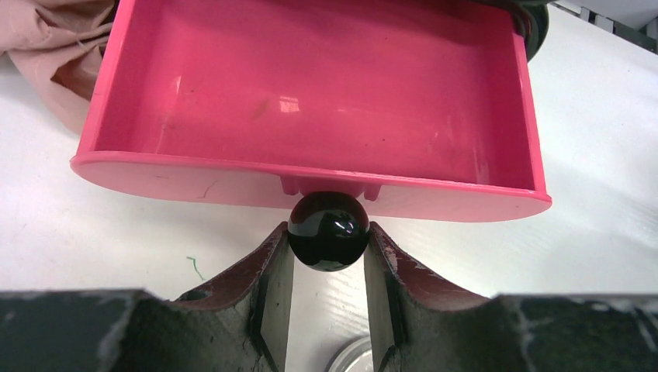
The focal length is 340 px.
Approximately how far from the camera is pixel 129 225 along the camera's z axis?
0.195 metres

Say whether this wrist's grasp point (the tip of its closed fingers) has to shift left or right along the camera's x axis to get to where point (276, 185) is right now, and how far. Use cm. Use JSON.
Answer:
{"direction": "left", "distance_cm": 1.9}

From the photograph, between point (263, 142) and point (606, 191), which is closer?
point (263, 142)

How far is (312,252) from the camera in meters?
0.118

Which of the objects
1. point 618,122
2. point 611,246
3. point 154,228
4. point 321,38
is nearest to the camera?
point 321,38

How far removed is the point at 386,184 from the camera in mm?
114

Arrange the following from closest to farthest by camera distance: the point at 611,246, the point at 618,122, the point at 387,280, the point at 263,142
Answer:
1. the point at 387,280
2. the point at 263,142
3. the point at 611,246
4. the point at 618,122

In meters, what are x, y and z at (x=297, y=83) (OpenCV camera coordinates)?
(-0.018, -0.050, 0.162)

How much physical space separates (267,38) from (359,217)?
0.345 ft

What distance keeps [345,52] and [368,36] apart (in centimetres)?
1.6

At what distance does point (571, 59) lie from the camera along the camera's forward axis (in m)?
0.310

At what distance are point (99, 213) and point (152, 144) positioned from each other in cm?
9.1

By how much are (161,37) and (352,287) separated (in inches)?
6.50

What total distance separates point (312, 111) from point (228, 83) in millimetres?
41

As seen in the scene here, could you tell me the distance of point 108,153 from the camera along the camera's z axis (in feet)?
0.332

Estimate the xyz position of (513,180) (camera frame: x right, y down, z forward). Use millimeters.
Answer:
(77, -3, 143)

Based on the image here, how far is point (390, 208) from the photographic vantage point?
143mm

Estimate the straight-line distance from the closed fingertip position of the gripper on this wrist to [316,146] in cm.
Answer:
3.8

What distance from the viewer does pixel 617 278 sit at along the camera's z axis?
238 mm

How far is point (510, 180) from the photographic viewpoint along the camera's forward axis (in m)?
0.144

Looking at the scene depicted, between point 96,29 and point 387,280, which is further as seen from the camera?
point 96,29

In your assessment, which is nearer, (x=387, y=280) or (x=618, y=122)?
(x=387, y=280)

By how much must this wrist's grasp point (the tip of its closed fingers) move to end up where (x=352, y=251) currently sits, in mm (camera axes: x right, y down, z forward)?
(8, 4, -30)

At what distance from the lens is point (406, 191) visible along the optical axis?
0.120m

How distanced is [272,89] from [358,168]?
5.5 centimetres

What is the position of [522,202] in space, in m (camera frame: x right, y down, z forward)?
(0.073, 0.006, 0.129)

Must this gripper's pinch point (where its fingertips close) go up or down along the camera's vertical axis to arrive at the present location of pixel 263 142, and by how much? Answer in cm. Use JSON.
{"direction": "up", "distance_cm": 3.9}
